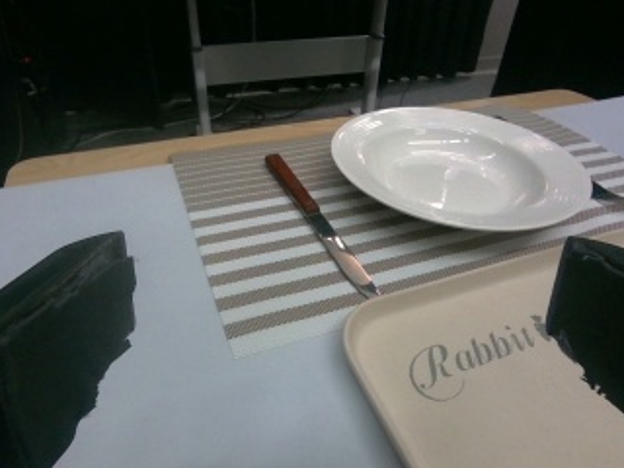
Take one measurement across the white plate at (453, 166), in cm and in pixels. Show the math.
Real size ≈ 20.6 cm
Opposite edges: (332, 143), (590, 194)
Size in the image = √((590 − 332)² + (194 − 143)²) = 263 px
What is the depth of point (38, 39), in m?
1.628
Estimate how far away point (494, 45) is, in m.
2.675
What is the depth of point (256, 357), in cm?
23.9
